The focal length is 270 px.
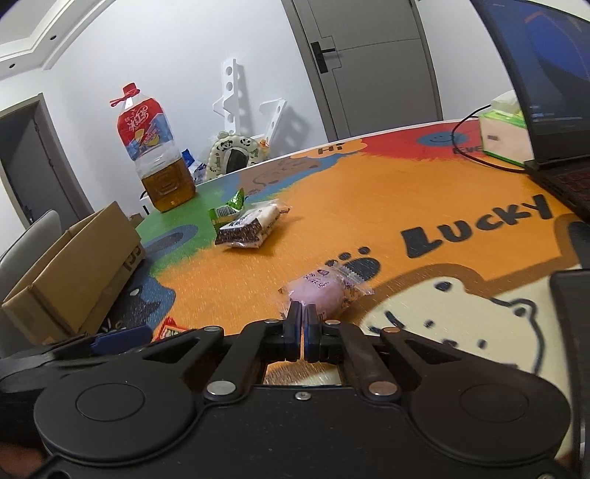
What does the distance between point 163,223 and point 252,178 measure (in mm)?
194

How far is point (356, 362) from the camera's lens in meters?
0.071

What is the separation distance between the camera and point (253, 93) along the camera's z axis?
5.545 ft

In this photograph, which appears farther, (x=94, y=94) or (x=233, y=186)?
(x=94, y=94)

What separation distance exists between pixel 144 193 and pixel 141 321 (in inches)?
88.76

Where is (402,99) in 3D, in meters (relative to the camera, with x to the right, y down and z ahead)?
(0.678, -0.987, 1.619)

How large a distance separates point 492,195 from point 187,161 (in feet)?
6.997

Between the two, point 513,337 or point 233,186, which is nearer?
point 513,337

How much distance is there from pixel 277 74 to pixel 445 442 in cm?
197.1

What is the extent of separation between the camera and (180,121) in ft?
5.974

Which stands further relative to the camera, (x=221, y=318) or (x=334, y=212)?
(x=334, y=212)

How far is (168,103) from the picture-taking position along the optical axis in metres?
1.736

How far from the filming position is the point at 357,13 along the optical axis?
1.302 m

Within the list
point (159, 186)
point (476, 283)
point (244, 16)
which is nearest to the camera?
point (476, 283)

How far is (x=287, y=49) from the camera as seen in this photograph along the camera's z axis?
1.499 metres

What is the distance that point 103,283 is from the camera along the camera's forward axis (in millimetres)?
269

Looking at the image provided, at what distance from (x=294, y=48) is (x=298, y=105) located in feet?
1.360

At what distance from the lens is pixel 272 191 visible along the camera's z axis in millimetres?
418

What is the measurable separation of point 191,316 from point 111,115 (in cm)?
248.6

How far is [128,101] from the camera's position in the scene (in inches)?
16.68

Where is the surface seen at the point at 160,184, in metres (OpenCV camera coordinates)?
(-0.296, -0.121, 0.508)

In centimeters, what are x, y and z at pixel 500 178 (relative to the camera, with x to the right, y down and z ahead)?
(23.2, -7.6, 25.6)

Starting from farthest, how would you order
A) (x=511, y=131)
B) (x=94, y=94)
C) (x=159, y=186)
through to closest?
1. (x=94, y=94)
2. (x=159, y=186)
3. (x=511, y=131)
